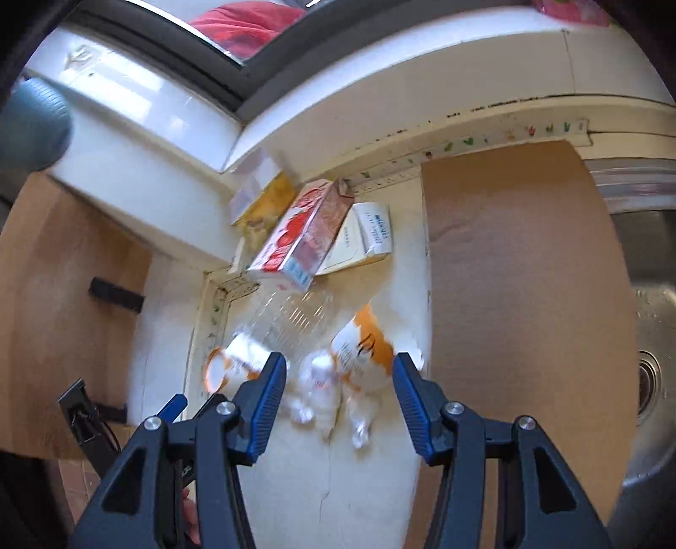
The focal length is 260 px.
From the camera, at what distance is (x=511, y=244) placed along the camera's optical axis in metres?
0.158

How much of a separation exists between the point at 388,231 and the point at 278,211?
0.394 ft

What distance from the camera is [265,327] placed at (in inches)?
12.20

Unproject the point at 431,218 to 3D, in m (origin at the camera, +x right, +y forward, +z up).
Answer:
(0.080, 0.208, 0.062)

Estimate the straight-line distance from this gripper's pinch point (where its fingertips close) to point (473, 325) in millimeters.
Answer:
98

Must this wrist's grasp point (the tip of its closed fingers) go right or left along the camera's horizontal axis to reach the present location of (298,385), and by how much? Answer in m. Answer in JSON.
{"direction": "left", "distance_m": 0.040}

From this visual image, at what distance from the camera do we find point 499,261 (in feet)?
0.530

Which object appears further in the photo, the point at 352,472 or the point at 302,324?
the point at 302,324

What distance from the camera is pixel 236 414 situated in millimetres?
72

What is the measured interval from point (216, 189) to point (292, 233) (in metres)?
0.173

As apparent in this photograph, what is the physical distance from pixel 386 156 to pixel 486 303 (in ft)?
0.594

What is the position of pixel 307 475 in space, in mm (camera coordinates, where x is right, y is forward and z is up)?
(-31, 203, -180)

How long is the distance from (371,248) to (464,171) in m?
0.117

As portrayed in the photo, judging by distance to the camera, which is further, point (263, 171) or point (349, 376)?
point (263, 171)

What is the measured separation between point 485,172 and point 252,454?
9.98 inches

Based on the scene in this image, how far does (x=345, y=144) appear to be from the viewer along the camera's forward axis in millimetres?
246

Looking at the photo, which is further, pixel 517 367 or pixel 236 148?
pixel 236 148

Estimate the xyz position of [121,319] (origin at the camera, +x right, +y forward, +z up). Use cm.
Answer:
(-27.7, 24.0, -3.8)

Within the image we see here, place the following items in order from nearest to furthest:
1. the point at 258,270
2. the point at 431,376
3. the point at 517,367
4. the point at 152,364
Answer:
the point at 517,367 → the point at 431,376 → the point at 258,270 → the point at 152,364

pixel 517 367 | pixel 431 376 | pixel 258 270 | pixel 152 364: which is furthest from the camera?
pixel 152 364

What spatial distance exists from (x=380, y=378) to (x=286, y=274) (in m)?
0.113

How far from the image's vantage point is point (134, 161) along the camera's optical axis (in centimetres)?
21.2

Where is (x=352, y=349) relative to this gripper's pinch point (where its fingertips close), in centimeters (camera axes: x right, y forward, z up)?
(0.8, 3.5, -0.2)

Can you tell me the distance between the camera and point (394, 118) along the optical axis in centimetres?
20.7

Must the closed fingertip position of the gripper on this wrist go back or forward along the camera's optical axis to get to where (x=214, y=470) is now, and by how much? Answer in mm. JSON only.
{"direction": "back", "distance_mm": 81}

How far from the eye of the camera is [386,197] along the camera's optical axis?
0.259m

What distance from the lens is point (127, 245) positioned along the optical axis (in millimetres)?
246
